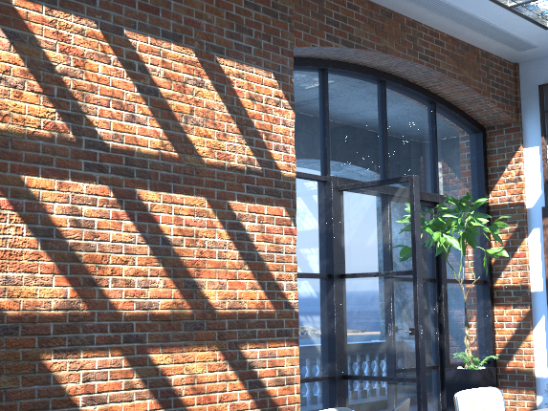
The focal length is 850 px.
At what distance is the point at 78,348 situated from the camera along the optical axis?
4.68 meters

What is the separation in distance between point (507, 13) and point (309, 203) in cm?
250

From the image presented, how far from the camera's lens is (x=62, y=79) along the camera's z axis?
4.78 m

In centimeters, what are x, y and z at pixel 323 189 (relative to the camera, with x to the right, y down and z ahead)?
(42, -13, 718)

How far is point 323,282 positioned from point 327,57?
74.8 inches

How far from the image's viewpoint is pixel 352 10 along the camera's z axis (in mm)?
6967

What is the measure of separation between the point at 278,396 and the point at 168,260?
1334 mm

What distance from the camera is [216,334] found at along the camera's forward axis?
546 cm

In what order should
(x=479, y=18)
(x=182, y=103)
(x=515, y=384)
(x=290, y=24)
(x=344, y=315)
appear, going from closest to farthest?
(x=182, y=103) → (x=290, y=24) → (x=344, y=315) → (x=479, y=18) → (x=515, y=384)

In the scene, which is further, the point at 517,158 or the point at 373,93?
the point at 517,158

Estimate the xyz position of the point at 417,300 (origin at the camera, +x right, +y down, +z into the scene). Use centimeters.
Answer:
(111, 74, 656)

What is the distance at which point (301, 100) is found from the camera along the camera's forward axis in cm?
708

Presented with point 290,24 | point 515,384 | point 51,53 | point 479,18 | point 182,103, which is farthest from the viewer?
point 515,384

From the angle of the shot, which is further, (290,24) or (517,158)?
(517,158)

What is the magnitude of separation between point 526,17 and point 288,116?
9.28ft

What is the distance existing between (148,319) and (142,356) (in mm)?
223

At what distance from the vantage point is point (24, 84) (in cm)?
459

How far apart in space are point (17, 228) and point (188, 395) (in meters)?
1.54

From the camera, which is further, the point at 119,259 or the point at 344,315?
the point at 344,315

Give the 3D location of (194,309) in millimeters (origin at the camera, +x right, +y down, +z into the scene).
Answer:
(-501, 655, 5339)

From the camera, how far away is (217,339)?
5455mm

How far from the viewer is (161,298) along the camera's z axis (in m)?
5.15

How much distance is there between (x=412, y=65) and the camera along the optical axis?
7.71 meters
